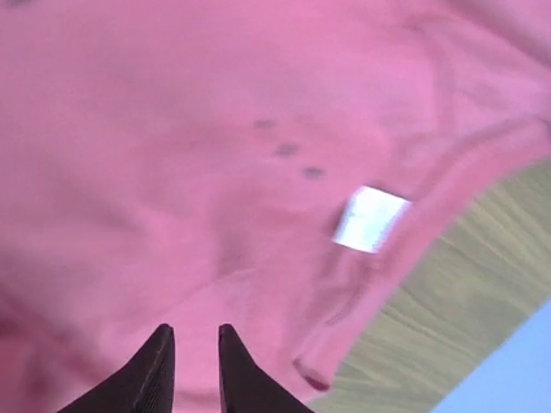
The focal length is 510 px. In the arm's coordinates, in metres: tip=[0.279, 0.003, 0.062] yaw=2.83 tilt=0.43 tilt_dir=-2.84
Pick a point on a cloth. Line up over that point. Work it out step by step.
Cloth: at (62, 154)
Spot straight below the gripper: (153, 253)
Offset right in the picture ≈ -0.025 m
Offset up in the picture ≈ 0.042 m
Picture right, in the arm's axes = (cos(yaw), sin(yaw)) = (cos(2.83), sin(2.83)) = (-0.952, 0.307)
Picture up, in the arm's axes = (-sin(yaw), cos(yaw)) = (-0.307, -0.952)
Move = offset right × picture right + offset up × picture up = -0.025 × (-0.952, 0.307) + 0.042 × (-0.307, -0.952) = (0.011, -0.048) m
Goal = tip + move = (0.279, 0.003) + (0.011, -0.048) = (0.290, -0.045) m
Length of the move = √(0.011² + (-0.048)²) = 0.049 m
Lined up before moving (within 0.02 m)? 0.049 ≥ 0.02, so no
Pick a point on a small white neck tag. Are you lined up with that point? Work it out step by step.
Small white neck tag: at (374, 210)
Spot straight below the gripper: (153, 253)
Offset right in the picture ≈ 0.091 m
Offset up in the picture ≈ 0.000 m
Picture right, in the arm's axes = (cos(yaw), sin(yaw)) = (cos(2.83), sin(2.83)) = (-0.952, 0.307)
Picture up, in the arm's axes = (-sin(yaw), cos(yaw)) = (-0.307, -0.952)
Move = offset right × picture right + offset up × picture up = 0.091 × (-0.952, 0.307) + 0.000 × (-0.307, -0.952) = (-0.087, 0.028) m
Goal = tip + move = (0.279, 0.003) + (-0.087, 0.028) = (0.192, 0.031) m
Length of the move = √((-0.087)² + 0.028²) = 0.091 m
Lined up (within 0.02 m)? 0.091 ≥ 0.02, so no
